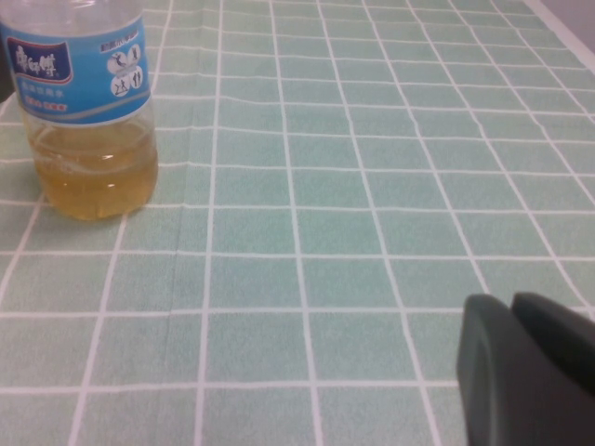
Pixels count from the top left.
What distance is the spot at pixel (361,20) from the camera at?
Answer: approximately 471mm
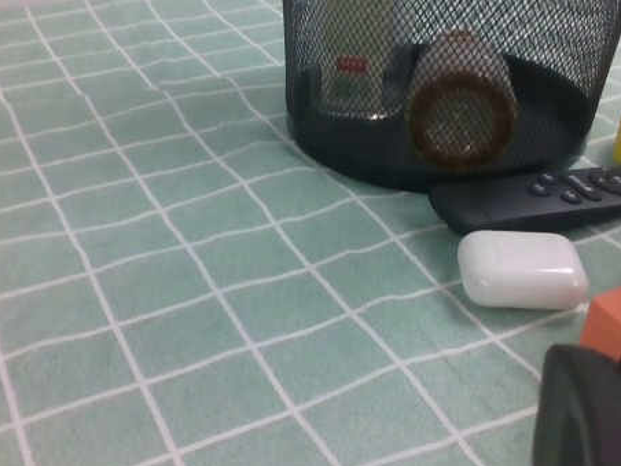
What distance is the spot at pixel (57,250) from the camera at?
Answer: approximately 405mm
